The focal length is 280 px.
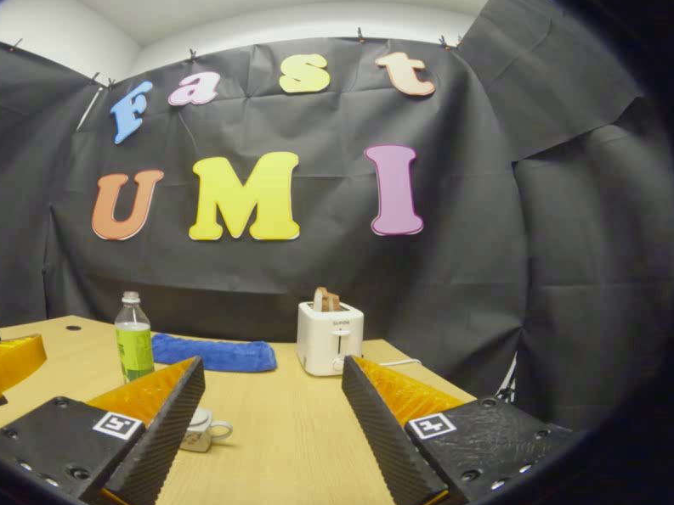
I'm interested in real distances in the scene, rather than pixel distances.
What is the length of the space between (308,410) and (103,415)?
16.72 inches

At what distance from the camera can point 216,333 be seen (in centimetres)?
74.2

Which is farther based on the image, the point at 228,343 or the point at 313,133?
the point at 313,133

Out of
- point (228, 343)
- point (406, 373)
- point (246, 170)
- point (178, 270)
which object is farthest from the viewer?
point (246, 170)

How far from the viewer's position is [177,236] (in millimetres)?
756

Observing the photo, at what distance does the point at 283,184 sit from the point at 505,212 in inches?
28.46

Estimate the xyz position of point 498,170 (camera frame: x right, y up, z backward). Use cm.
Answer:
(55.9, 29.4, -74.9)

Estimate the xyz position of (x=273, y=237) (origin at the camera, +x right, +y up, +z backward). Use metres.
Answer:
(-0.188, 0.051, -0.783)

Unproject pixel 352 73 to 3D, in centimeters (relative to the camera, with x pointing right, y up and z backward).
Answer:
(10.9, 79.8, -85.7)

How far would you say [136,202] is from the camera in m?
0.757

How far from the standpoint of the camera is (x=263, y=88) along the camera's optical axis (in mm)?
852

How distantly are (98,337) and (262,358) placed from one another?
1.665 feet

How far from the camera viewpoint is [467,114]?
30.37 inches

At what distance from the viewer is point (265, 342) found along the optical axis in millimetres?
701

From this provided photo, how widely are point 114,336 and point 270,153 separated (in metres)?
0.841

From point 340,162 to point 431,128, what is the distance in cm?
34.9

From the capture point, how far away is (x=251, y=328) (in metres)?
0.755

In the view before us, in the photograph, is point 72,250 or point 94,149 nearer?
point 72,250

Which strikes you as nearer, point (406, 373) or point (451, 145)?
point (406, 373)

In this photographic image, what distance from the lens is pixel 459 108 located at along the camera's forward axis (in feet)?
2.543

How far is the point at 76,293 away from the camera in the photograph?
68.0 centimetres

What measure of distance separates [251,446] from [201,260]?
0.644 m

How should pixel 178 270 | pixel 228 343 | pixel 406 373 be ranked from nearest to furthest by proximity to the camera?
1. pixel 406 373
2. pixel 228 343
3. pixel 178 270
